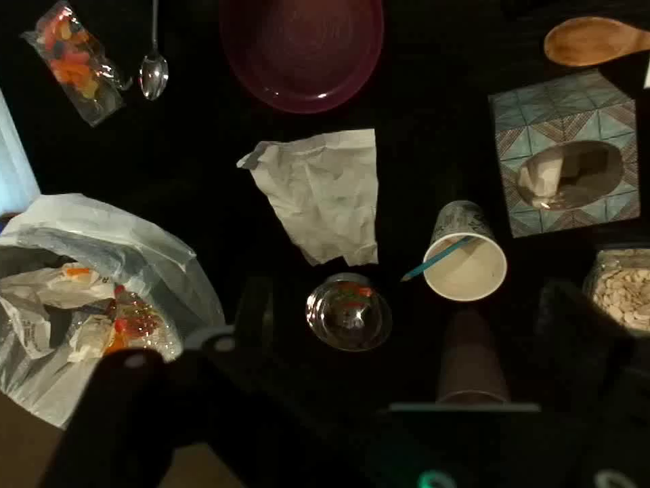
To grasp the small round bowl near (338, 324), the gripper must open about 112 millimeters.
The distance between the camera and the crumpled sheet near (328, 196) comes out to 648 millimeters.
Of the small round bowl near (338, 324) and the cup near (459, 217), the one farther from the camera is the small round bowl.
